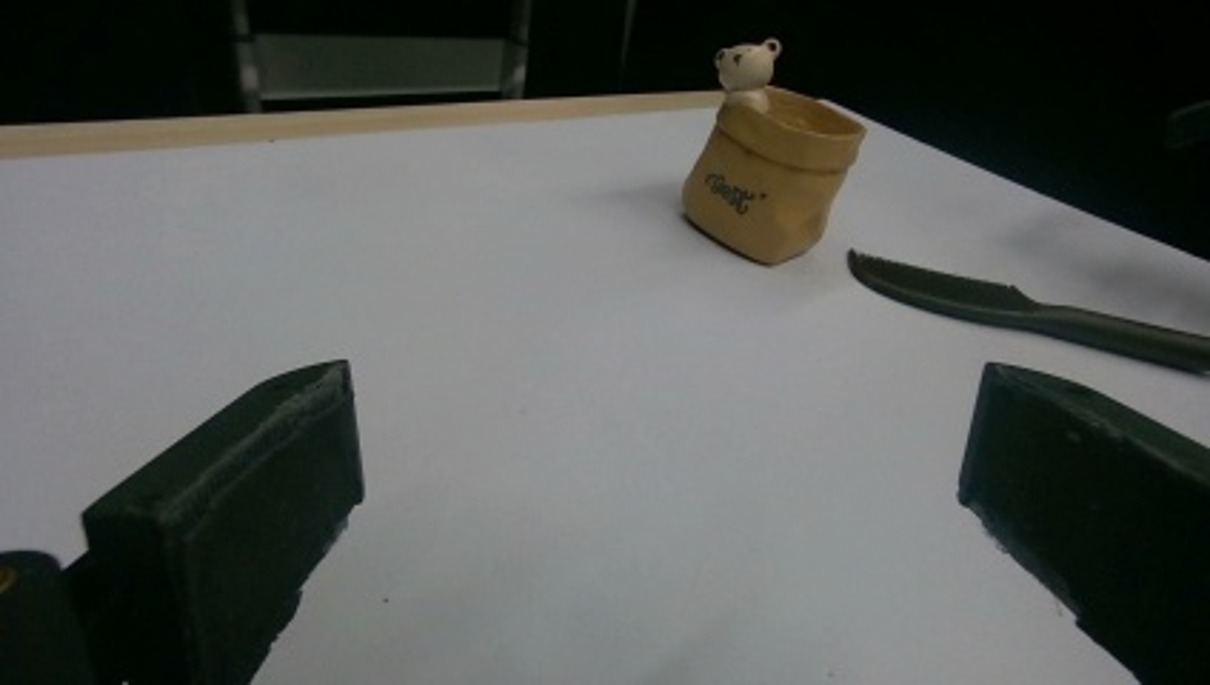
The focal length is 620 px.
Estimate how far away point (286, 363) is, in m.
0.225
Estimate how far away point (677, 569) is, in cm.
18.9
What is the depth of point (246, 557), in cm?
6.2
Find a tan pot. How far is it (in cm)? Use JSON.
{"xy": [780, 155], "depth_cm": 31.6}
